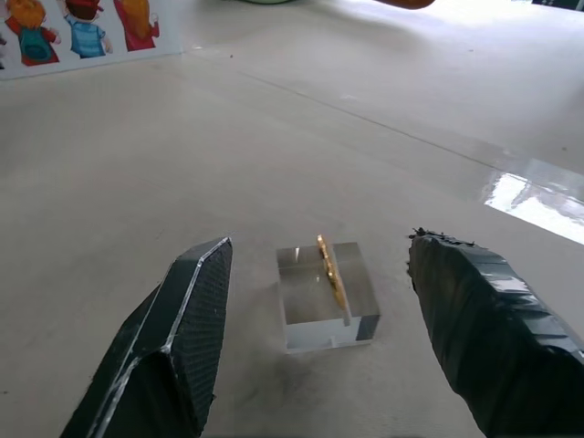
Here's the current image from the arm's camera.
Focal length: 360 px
Question: Is the gap between the camera and the spot at (484, 166) smaller than 80 mm? True or false?
Answer: false

Question: The spot at (432, 195) or the spot at (516, 317), farther from camera?
Answer: Looking at the spot at (432, 195) and the spot at (516, 317), the one further back is the spot at (432, 195).

Question: distance camera the spot at (373, 81)
No need to be exact.
Answer: The spot at (373, 81) appears at a camera distance of 254 mm.

Question: What depth does the camera see the spot at (369, 154) at? No need to be exact.
Answer: The range from the camera to the spot at (369, 154) is 191 mm.

Question: Along the optical axis, what's the offset from the spot at (529, 233) to the spot at (43, 65)? No need to be exact.
Answer: From the camera, the spot at (43, 65) is more distant than the spot at (529, 233) by 105 mm.

Question: Checking: how far is the spot at (516, 317) from the spot at (432, 195)? No need to be exact.
Answer: Between the spot at (516, 317) and the spot at (432, 195), the distance is 112 mm.

